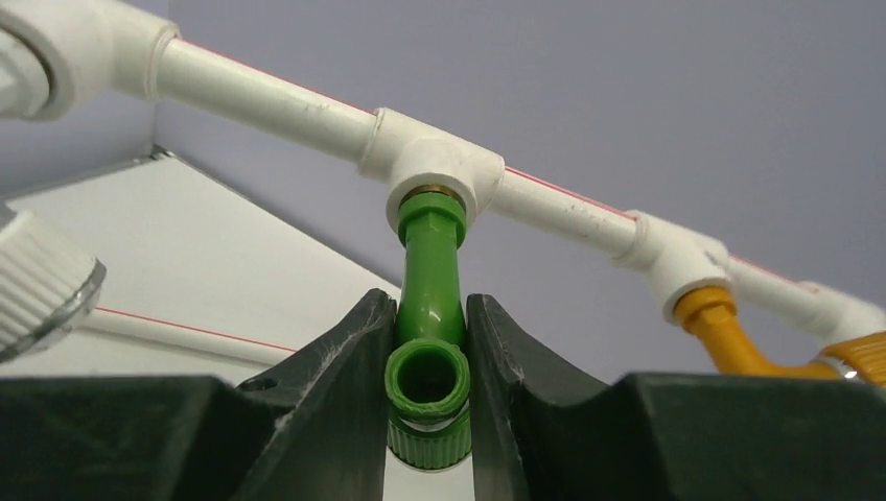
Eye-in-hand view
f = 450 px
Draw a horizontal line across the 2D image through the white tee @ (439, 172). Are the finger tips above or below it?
Below.
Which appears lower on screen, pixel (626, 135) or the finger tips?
The finger tips.
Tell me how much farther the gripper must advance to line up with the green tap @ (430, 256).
Approx. 0.013 metres.
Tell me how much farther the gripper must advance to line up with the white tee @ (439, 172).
Approx. 0.054 metres.
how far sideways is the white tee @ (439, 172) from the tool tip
0.002 metres to the right.
